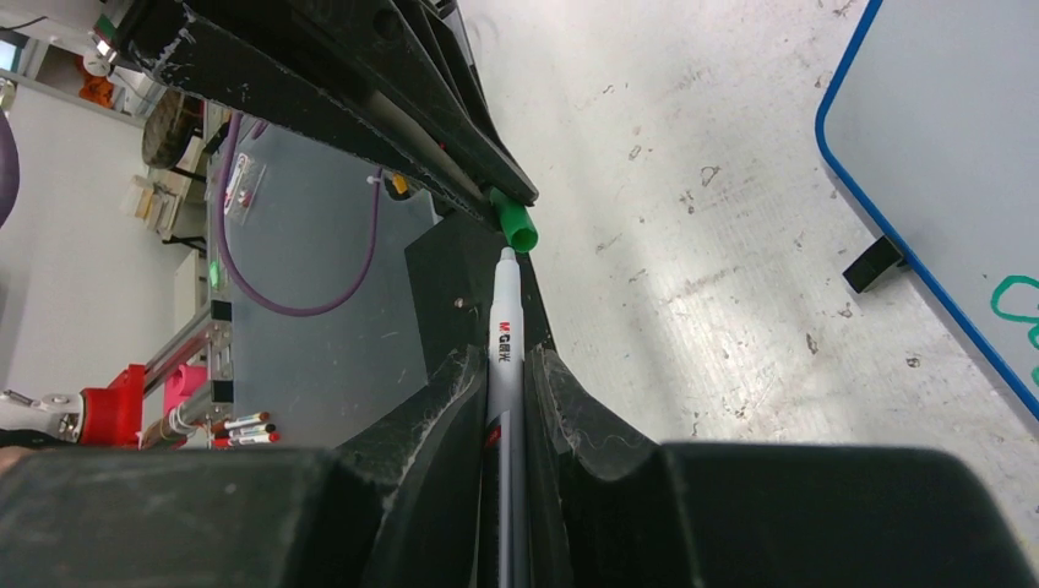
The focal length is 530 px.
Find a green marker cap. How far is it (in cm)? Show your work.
Location: (513, 217)
Edges: (501, 192), (529, 250)
Span in the image = sqrt((529 - 501)^2 + (250 - 192)^2) = 64 px
Physical span: about 2.5 cm
Distance = focal length * physical span / span in the image = 530 * 2.5 / 64 = 20.7 cm
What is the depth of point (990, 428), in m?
0.233
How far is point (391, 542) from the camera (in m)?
0.047
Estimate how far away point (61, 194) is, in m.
2.334
